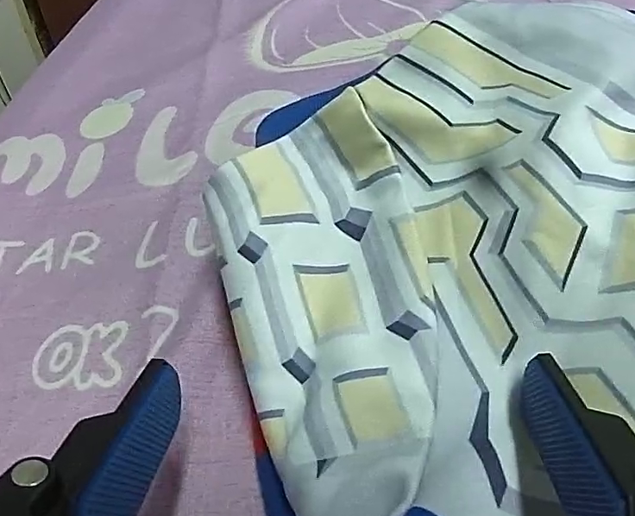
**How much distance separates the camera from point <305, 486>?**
12.4 centimeters

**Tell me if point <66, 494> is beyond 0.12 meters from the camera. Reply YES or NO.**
NO

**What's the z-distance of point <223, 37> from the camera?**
33.5 centimeters

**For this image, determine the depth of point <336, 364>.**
13.8 centimeters

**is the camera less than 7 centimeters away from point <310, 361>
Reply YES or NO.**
NO

